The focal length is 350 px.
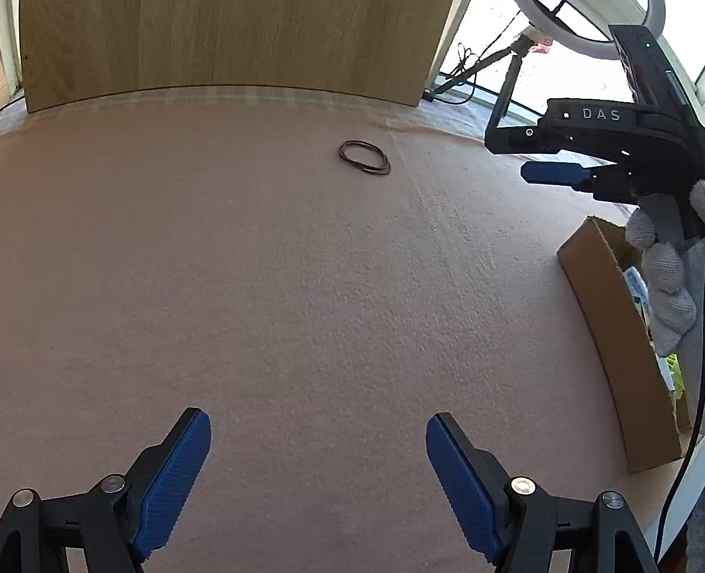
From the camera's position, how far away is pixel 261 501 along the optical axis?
140mm

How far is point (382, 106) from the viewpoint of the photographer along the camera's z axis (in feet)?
1.385

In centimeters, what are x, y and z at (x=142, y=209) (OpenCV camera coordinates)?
(-15.4, -6.1, 21.8)

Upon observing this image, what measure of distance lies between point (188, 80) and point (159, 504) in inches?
17.47

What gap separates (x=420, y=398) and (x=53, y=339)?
0.230m

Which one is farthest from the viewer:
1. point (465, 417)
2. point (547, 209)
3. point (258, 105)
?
point (547, 209)

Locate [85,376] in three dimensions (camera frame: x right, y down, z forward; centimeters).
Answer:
(-14.7, 4.7, 14.4)

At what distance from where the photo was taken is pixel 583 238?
11.84 inches

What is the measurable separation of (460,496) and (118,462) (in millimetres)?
158

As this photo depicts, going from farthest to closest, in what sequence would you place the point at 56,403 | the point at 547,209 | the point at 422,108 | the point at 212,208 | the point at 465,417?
the point at 422,108
the point at 547,209
the point at 212,208
the point at 465,417
the point at 56,403

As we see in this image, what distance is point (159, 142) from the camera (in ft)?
0.878

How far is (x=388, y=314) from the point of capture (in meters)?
0.226

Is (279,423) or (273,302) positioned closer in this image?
(279,423)

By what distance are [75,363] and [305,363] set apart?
0.137 m

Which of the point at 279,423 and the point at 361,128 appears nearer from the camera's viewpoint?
the point at 279,423

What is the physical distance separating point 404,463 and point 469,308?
0.128m

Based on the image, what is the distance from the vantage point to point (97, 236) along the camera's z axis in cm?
19.4

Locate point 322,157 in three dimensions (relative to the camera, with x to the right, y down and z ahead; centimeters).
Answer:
(-2.6, -12.1, 30.7)

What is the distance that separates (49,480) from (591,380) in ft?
1.344

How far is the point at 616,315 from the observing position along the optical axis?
259mm

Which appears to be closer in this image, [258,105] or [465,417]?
[465,417]

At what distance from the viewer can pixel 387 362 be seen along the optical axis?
206 mm

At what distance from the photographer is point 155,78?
1.042 ft
